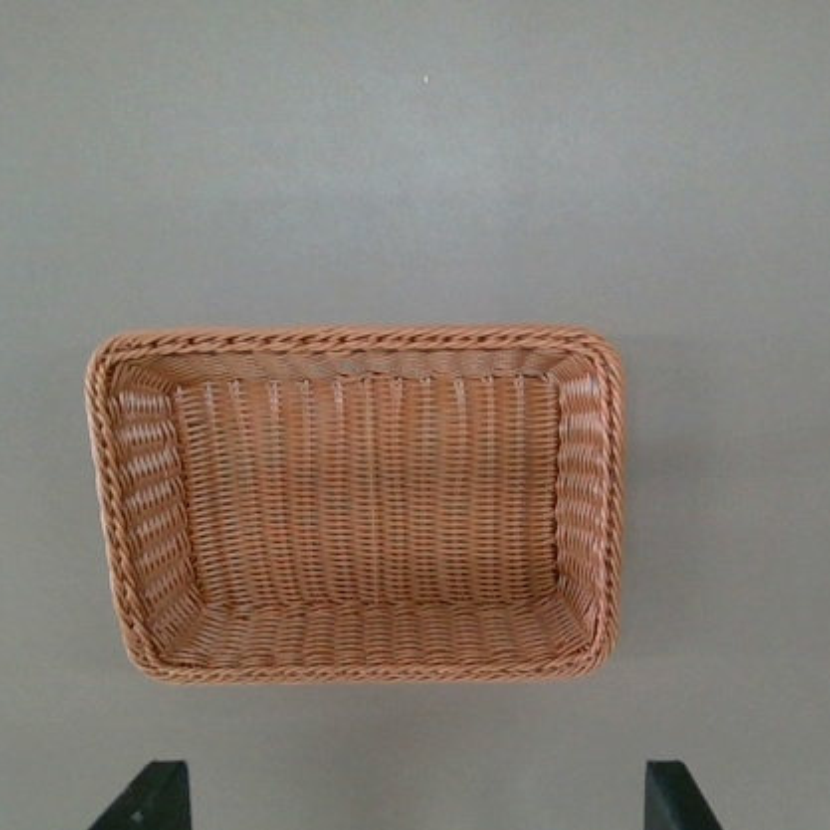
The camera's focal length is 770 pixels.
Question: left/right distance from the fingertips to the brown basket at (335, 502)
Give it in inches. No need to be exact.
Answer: 3 inches to the left

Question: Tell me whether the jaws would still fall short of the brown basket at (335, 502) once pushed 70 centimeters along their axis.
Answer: No

